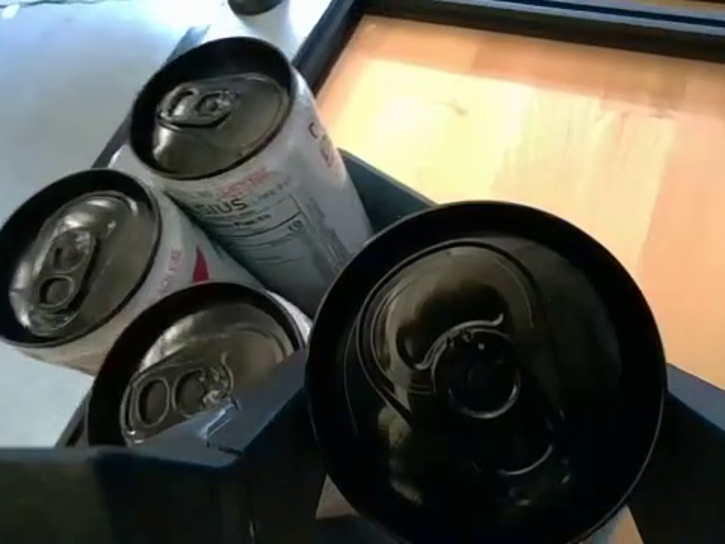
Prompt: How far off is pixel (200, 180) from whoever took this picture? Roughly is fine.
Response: 14 cm

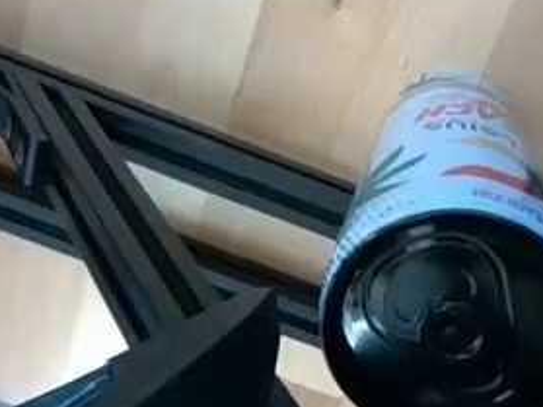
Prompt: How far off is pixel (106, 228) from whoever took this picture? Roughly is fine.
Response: 20 cm

